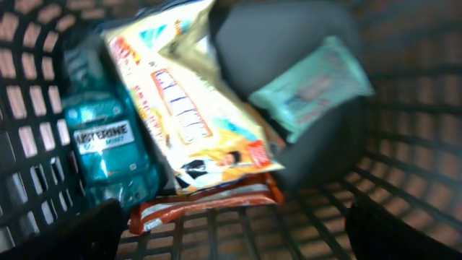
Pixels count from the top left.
Relative to the teal soft packet at pixel (x=325, y=80), the gripper is on the left.
The correct sideways move for the gripper to line up with the teal Listerine mouthwash bottle at pixel (x=120, y=176) is to the left.
Toward the teal soft packet at pixel (x=325, y=80), the teal Listerine mouthwash bottle at pixel (x=120, y=176) must move in the image in this vertical direction: up.
